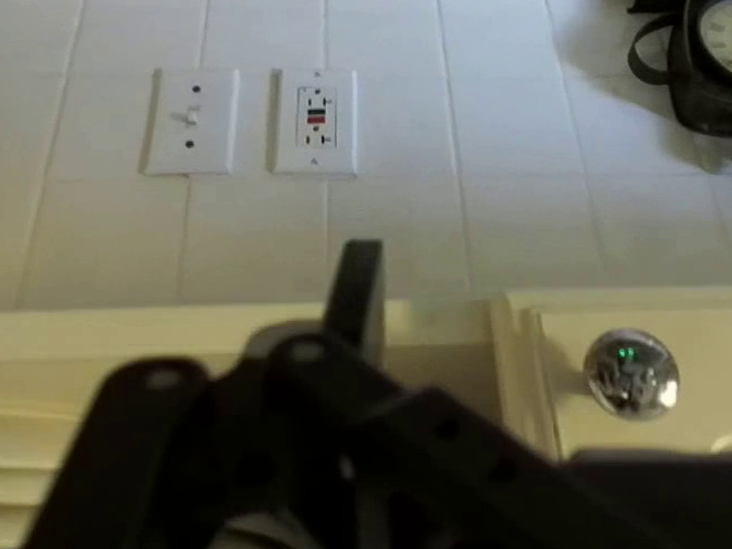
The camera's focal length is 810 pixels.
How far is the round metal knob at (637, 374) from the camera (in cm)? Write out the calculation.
Physical size ≈ 3.0 cm
Edge pixels: (584, 374), (679, 374)
Apparent size = 679 − 584 = 95 px
Depth = focal length × physical size / apparent size = 810 × 3.0 / 95 = 25.6 cm
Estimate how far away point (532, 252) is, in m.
0.655
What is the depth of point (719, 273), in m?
0.660
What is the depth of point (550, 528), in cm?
7.4
